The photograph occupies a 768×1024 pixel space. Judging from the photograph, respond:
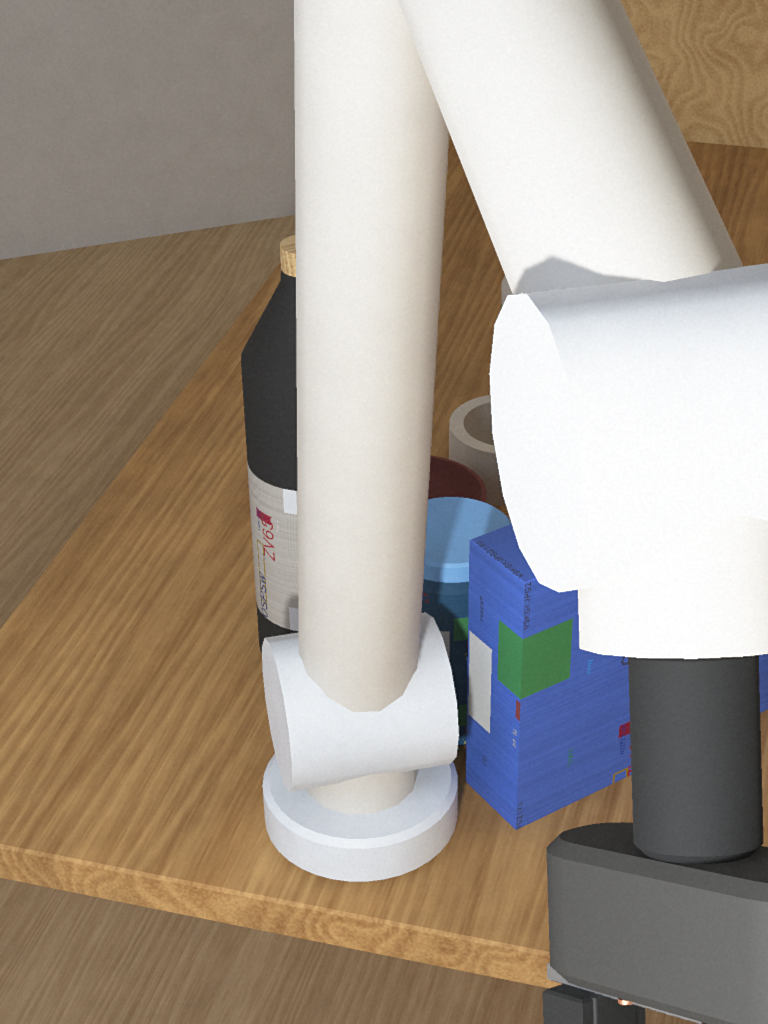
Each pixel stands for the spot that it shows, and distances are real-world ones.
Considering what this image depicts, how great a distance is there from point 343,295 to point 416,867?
40.7 cm

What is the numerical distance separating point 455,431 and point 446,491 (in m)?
0.055

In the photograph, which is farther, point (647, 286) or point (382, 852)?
point (382, 852)

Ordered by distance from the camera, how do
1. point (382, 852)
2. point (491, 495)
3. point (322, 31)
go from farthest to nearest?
1. point (491, 495)
2. point (382, 852)
3. point (322, 31)

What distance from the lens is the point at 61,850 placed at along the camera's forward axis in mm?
1124

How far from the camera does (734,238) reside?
187.0cm

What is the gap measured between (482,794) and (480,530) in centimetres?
16.9

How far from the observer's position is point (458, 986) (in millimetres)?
2123

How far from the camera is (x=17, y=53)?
3.616 meters

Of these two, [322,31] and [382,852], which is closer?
[322,31]

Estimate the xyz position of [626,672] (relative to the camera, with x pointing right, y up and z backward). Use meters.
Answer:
(0.151, -0.100, -1.121)

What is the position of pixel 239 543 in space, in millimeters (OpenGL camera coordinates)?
(-113, -25, -1408)

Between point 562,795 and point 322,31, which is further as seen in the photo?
point 562,795

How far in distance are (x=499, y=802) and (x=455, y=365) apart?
0.599 m

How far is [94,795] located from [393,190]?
520 millimetres

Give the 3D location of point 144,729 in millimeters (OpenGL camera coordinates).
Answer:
(-162, -147, -1221)

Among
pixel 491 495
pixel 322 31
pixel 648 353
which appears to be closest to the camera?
pixel 648 353

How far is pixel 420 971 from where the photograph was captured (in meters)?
2.143

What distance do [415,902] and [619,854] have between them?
0.529 m

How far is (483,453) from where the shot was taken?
142.8 cm

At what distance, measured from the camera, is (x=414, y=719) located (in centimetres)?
105.5

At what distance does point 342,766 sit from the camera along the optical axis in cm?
105.9

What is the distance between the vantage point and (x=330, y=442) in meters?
0.914
